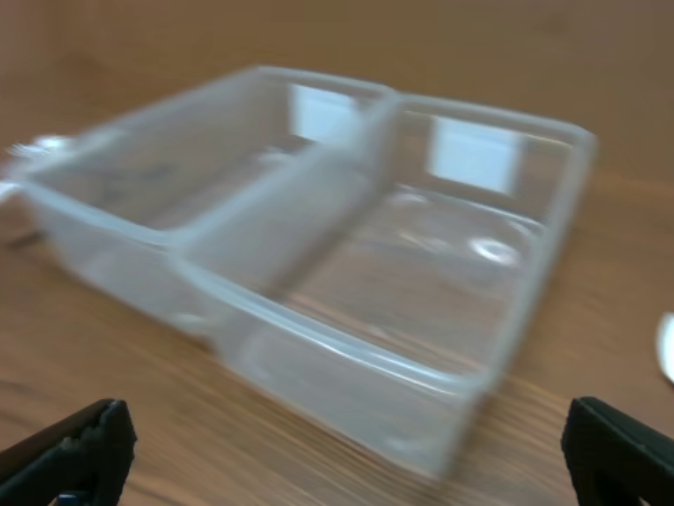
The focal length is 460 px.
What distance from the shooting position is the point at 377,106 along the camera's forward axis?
430mm

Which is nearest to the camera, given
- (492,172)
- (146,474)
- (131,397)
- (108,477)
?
(108,477)

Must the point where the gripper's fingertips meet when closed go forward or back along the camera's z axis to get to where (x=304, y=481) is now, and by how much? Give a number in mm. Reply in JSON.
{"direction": "forward", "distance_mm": 155}

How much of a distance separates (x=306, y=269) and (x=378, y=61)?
371 mm

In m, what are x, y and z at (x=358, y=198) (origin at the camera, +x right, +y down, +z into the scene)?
(0.023, -0.055, 0.464)

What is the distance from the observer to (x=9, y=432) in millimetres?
276

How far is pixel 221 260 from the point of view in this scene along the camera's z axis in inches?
11.89

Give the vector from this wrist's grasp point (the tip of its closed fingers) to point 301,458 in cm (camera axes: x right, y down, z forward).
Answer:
(-2.2, 8.3, 16.6)

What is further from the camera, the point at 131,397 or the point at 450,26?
the point at 450,26

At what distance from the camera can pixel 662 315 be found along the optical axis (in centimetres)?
34.6

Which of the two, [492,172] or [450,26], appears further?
[450,26]

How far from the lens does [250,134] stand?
1.825 ft

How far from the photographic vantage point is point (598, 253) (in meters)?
0.408

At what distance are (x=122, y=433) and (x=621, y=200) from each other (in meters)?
0.531

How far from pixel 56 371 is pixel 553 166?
1.416 ft

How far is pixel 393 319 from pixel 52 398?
23.6 centimetres

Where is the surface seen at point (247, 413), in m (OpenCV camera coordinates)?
(-0.055, 0.100, 0.284)

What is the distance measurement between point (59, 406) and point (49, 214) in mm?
132

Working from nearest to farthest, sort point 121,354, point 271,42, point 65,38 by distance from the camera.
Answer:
1. point 121,354
2. point 271,42
3. point 65,38

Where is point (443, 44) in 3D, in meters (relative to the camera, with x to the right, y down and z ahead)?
(0.135, -0.265, 0.573)

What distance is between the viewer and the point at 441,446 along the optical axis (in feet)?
0.736

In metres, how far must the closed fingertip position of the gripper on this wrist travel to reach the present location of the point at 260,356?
0.167

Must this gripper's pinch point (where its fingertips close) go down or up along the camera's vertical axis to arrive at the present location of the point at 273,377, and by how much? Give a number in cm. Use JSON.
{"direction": "down", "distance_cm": 3.8}

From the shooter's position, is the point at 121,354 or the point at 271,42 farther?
the point at 271,42

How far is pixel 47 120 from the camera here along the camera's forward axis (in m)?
0.678

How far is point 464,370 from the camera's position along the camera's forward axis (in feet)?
1.010

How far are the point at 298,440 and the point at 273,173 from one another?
0.573 feet
